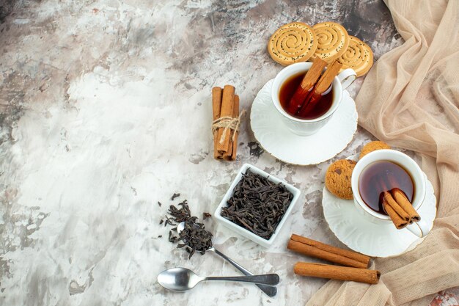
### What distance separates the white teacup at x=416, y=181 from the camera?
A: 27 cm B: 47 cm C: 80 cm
C: 80 cm

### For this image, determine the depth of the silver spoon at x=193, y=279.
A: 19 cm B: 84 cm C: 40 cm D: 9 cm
B: 84 cm

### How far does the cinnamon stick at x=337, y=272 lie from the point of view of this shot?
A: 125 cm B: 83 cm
B: 83 cm

